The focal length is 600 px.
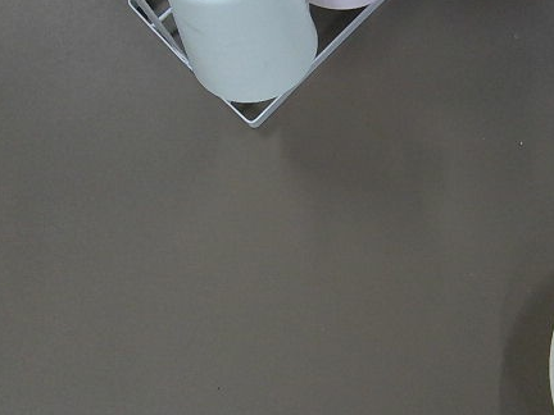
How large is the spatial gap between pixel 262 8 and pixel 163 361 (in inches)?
9.75

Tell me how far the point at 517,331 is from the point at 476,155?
4.73 inches

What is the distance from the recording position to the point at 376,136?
1.344ft

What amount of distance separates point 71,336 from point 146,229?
0.087 meters

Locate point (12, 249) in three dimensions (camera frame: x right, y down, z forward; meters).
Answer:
(-0.183, 0.029, 0.431)

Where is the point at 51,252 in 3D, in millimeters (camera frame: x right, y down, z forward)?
(-155, 31, 427)

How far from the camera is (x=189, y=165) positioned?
0.423 meters

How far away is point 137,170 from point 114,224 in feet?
0.133

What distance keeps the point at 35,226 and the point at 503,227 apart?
0.323 metres

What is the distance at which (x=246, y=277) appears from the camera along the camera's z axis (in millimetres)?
410

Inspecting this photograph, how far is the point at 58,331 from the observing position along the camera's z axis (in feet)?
1.382

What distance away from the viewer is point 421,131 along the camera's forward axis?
406 millimetres

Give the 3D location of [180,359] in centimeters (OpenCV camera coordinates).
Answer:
(-6.4, 10.1, 41.0)

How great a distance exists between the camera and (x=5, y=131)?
441mm

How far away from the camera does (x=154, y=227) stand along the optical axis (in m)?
0.421

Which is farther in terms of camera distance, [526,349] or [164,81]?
[164,81]

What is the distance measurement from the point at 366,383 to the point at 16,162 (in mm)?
288

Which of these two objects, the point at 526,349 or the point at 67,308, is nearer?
the point at 526,349

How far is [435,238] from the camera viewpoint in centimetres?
39.8

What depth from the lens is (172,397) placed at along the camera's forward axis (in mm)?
408
